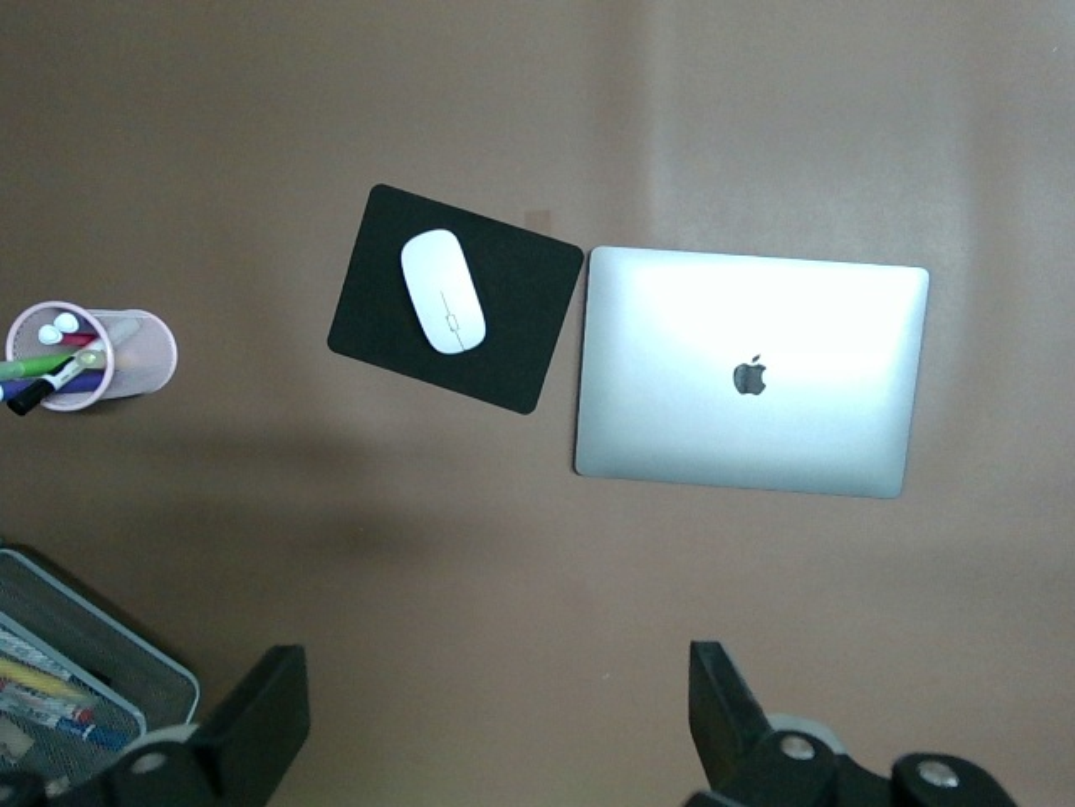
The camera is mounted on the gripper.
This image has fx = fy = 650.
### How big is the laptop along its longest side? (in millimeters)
299

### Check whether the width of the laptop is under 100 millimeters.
No

